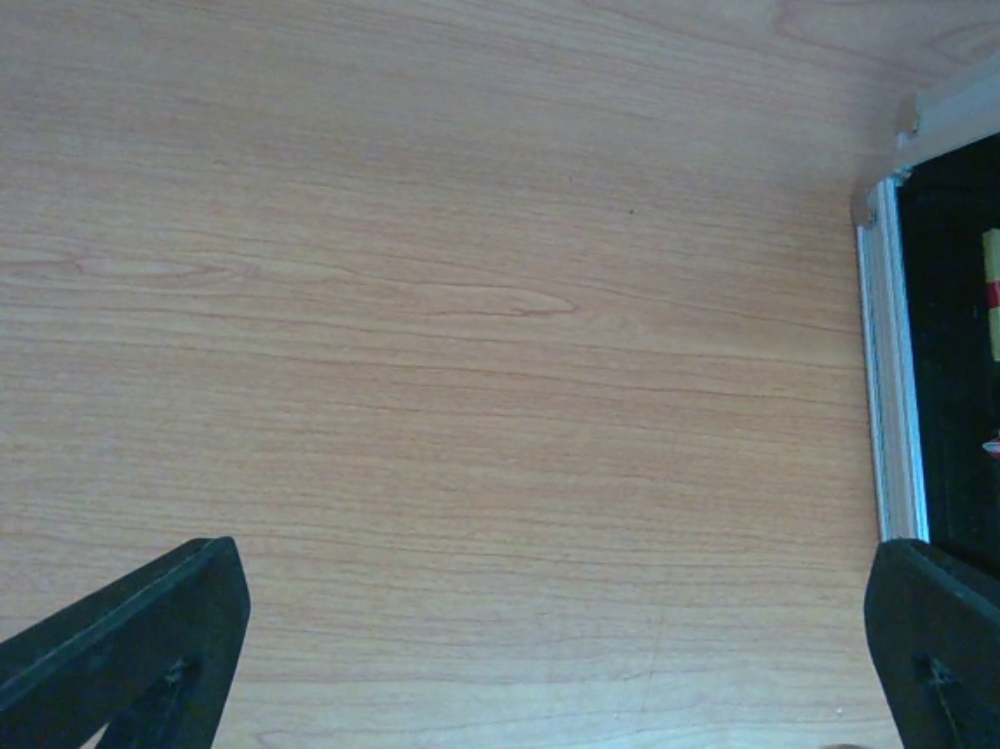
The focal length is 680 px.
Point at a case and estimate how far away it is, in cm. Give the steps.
Location: (889, 368)
Opposite edges: (983, 63), (983, 556)
Span in the image = 556 - 63 = 493 px
Real span ≈ 21.5 cm
Distance from the camera = focal length × real span / span in the image = 680 × 21.5 / 493 = 29.7 cm
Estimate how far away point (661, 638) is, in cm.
30.1
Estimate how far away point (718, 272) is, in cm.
33.6
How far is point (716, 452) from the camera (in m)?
0.320
